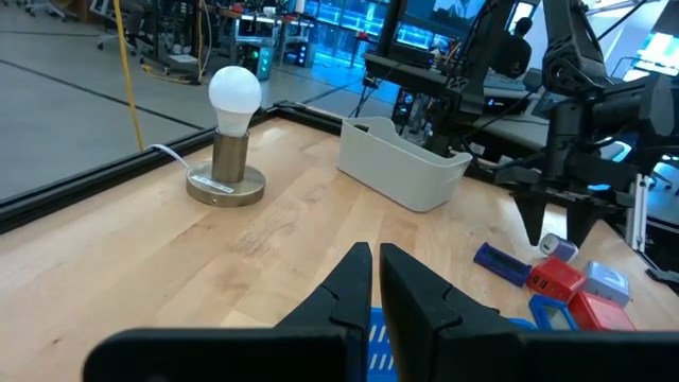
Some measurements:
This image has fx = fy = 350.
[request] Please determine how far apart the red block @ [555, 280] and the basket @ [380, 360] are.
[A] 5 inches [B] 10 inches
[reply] B
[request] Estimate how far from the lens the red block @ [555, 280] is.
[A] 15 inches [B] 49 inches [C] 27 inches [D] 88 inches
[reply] A
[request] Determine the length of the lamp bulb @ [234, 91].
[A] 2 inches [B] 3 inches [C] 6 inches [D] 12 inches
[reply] B
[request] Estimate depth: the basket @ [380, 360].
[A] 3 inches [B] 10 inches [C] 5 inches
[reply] B
